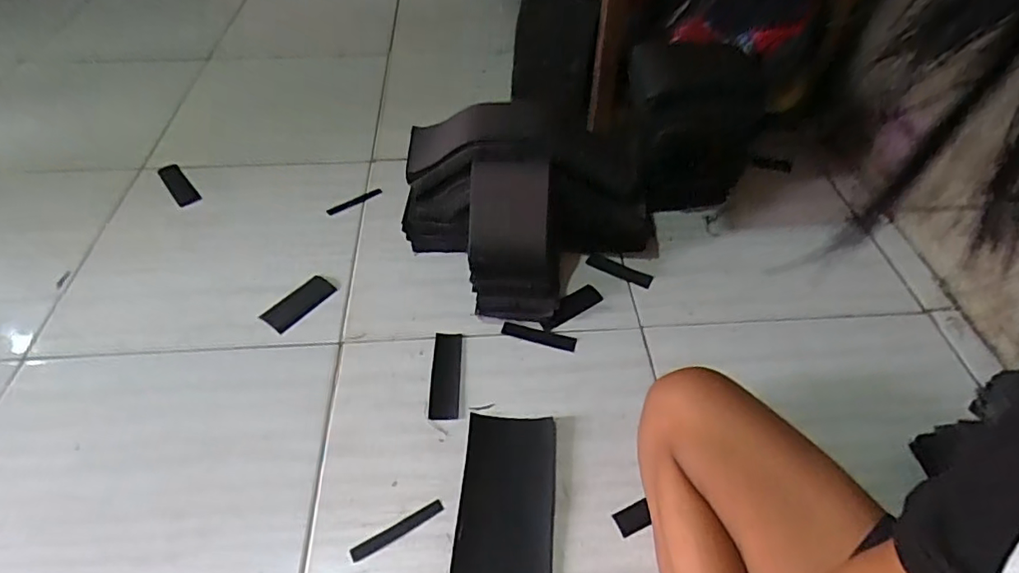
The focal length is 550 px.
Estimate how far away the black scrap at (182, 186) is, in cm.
94.1
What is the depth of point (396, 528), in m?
0.566
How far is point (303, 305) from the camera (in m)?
0.755
